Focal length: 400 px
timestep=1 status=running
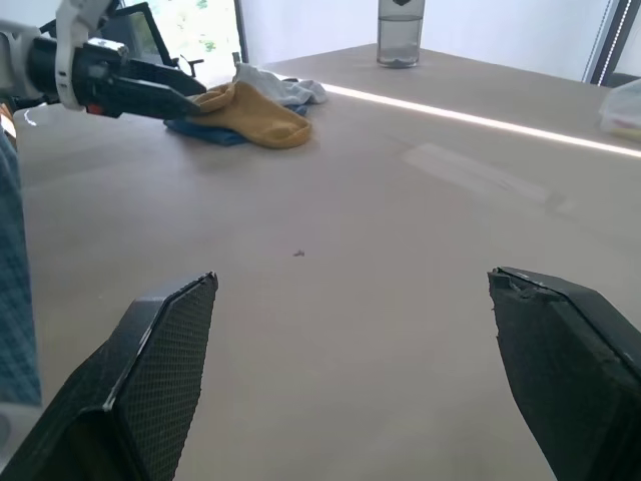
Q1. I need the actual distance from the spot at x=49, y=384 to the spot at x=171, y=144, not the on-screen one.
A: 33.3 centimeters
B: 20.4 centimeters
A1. A

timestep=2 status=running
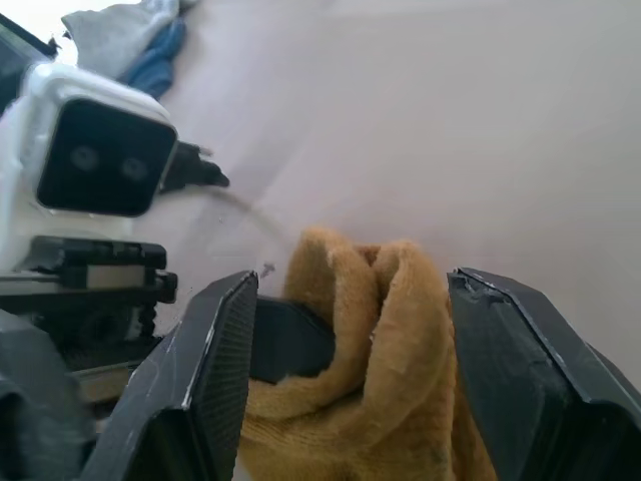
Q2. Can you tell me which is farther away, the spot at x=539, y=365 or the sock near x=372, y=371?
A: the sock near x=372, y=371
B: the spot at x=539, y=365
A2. A

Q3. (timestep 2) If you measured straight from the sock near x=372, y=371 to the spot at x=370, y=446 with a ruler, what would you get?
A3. 2.0 centimeters

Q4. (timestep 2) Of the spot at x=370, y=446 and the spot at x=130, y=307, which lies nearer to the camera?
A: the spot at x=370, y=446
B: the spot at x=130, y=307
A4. A

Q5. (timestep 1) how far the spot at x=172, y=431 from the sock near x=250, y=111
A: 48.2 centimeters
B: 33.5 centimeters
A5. A

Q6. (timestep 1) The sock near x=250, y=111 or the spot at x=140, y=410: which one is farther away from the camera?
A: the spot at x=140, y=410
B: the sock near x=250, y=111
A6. B

